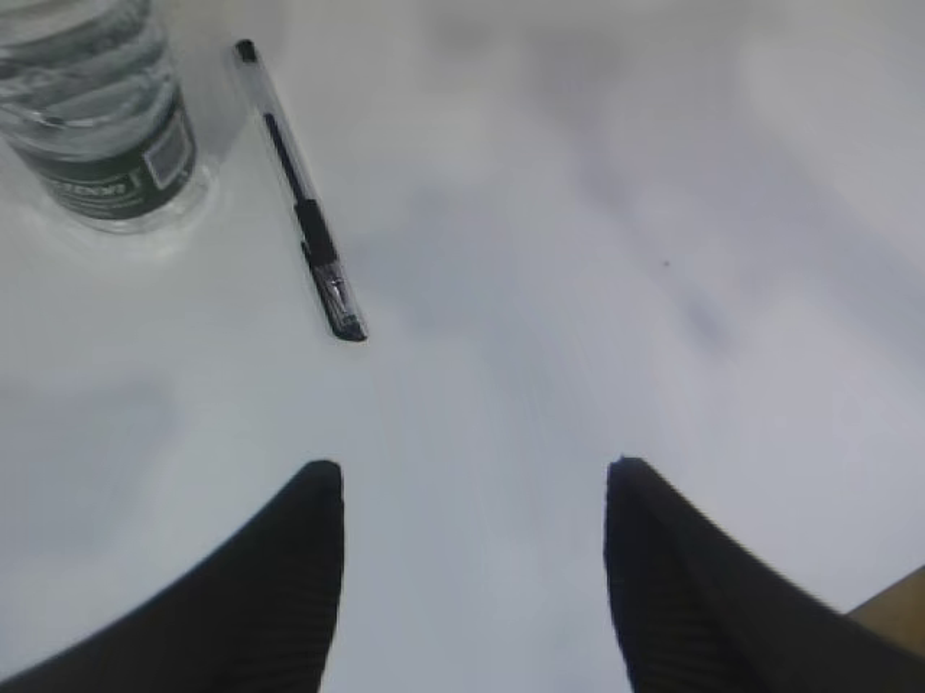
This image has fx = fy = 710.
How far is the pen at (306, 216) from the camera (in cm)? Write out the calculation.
Physical size ≈ 15.0 cm
Opposite edges: (240, 41), (353, 341)
Apparent size = √((353 − 240)² + (341 − 41)²) = 321 px
Distance = focal length × physical size ÷ apparent size = 710 × 15.0 ÷ 321 = 33.2 cm
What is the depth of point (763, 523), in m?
0.334
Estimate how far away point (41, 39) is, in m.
0.187
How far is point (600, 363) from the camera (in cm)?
33.4
